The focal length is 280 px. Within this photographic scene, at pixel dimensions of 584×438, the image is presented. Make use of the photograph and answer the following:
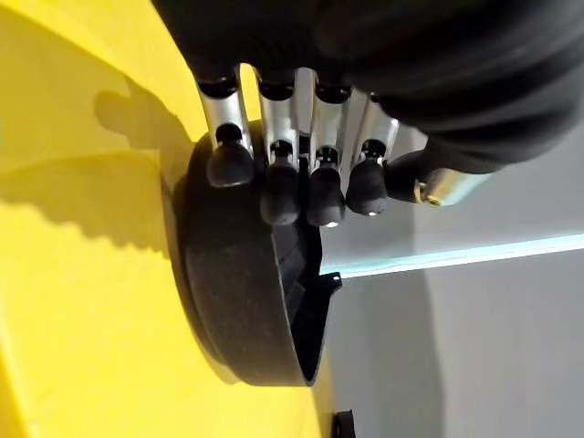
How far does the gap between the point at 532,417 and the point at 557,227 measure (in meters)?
0.482

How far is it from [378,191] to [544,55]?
0.226 ft

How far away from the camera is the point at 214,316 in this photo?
141mm

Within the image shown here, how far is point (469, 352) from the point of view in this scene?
0.714m

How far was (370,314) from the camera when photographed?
2.449 feet

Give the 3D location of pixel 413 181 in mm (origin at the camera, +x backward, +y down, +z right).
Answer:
(-109, -21, 44)

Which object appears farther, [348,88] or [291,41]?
[348,88]

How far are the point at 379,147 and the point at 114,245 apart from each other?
0.356 feet

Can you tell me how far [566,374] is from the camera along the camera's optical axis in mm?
690

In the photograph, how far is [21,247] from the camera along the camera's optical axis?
0.248 feet

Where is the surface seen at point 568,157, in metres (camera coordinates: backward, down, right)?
(-0.632, -0.173, 0.602)

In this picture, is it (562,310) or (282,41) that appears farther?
(562,310)

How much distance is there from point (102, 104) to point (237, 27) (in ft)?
0.248

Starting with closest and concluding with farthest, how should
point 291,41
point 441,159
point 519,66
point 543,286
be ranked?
point 519,66 < point 291,41 < point 441,159 < point 543,286

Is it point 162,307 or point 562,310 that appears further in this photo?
point 562,310

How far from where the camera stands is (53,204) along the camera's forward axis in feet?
0.281

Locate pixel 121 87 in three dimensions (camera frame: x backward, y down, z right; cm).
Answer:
(-12.1, -6.3, -7.5)

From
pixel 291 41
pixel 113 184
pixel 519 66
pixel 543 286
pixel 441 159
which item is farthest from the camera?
pixel 543 286

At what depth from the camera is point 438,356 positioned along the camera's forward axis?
0.729 m

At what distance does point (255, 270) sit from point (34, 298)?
7.2cm

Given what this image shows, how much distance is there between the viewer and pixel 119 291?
0.353ft

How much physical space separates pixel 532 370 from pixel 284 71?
0.930 meters

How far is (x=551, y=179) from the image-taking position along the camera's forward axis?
642mm
